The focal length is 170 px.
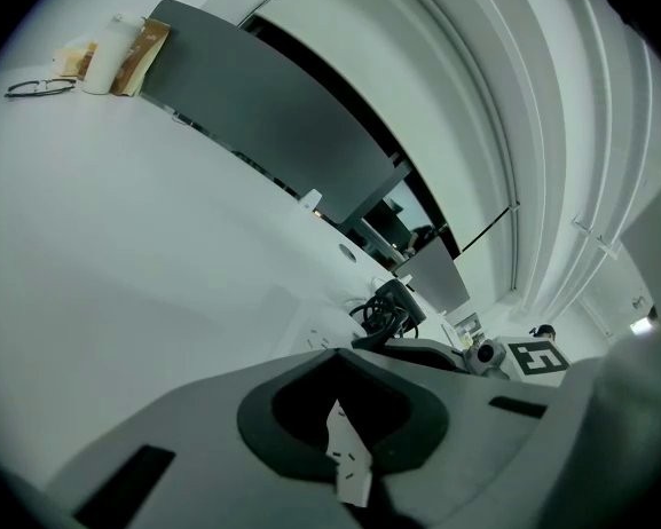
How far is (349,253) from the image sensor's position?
0.486m

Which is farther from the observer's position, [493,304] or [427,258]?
[493,304]

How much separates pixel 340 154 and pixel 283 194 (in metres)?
0.177

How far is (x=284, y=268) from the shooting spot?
23.4cm

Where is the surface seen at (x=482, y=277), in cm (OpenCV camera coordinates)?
(153.9, 13.1, 139.6)

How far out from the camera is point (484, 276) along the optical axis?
1.387 meters

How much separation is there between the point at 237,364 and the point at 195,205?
0.623 ft

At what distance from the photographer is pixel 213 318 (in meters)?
0.119

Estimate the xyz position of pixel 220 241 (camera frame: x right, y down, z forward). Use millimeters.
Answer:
(-126, -27, 178)

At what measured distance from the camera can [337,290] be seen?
301 mm

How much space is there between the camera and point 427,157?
26.42 inches

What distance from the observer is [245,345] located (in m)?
0.125

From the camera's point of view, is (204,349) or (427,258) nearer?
(204,349)

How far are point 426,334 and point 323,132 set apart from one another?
72.0 cm

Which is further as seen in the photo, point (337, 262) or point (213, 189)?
point (337, 262)

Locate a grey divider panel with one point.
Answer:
(269,101)

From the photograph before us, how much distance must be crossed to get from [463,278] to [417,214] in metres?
0.830

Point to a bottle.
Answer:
(103,57)

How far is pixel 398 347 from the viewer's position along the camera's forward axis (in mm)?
168
